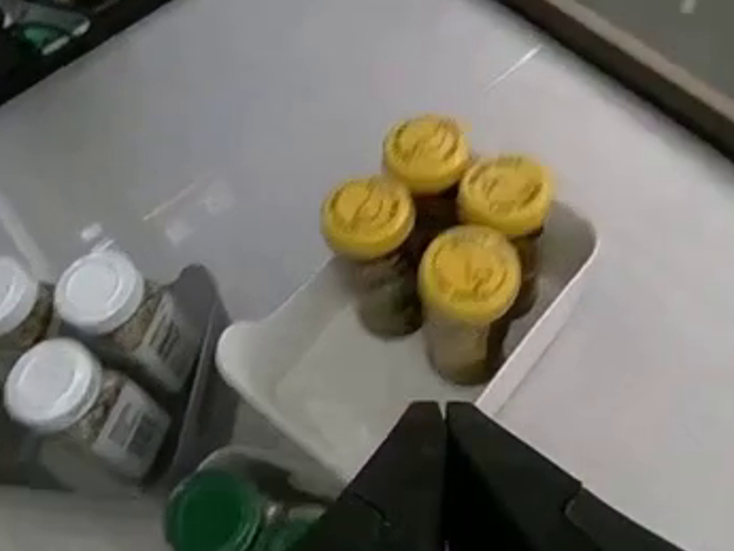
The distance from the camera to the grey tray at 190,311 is 0.430 metres.
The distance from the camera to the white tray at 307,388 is 0.443 metres.
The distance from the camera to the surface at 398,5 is 0.628 metres.
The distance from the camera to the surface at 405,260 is 0.387 metres.
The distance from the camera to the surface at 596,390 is 0.417 metres.
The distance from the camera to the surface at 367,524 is 0.065 metres.
